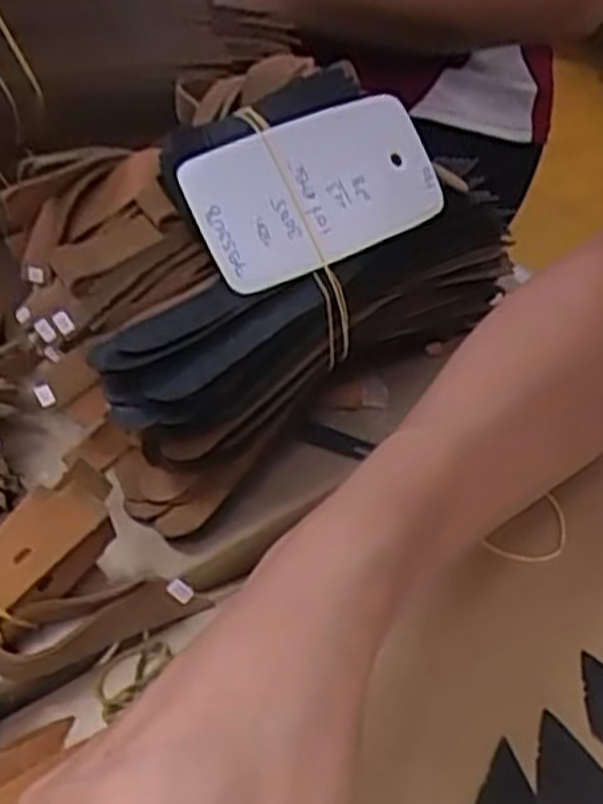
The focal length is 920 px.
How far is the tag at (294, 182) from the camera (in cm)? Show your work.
Edges: (200, 236), (422, 145)
Real span ≈ 9.2 cm
Apparent span = √((422 - 200)² + (236 - 145)²) = 240 px
Depth = focal length · real span / apparent span = 920 · 9.2 / 240 = 35.3 cm
